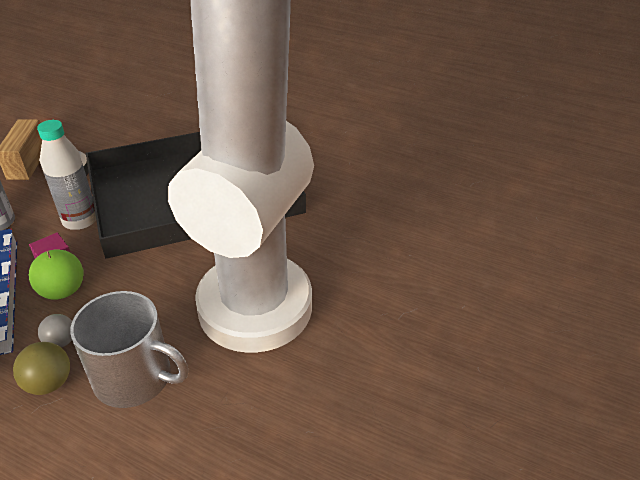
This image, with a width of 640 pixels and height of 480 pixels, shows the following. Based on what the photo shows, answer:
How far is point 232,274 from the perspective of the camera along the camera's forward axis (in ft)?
2.260

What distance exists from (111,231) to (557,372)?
0.612m

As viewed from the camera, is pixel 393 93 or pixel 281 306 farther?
pixel 393 93

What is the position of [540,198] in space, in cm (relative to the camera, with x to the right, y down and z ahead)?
(33.5, -6.3, 95.2)

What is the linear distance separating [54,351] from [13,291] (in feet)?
0.575

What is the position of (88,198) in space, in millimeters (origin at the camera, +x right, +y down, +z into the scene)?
(-324, -58, 878)

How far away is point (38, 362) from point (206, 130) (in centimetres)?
30.7

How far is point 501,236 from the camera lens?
887mm

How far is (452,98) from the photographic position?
1.175 m

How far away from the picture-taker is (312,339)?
0.747 m

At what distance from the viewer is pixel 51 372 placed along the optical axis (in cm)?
65.9

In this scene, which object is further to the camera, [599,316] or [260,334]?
[599,316]

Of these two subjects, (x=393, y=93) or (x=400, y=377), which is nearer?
(x=400, y=377)

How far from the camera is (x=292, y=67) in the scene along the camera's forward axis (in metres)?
1.264

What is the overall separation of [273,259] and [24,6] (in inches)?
46.47

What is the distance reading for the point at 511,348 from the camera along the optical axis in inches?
29.11

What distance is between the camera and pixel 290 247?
86.7 cm
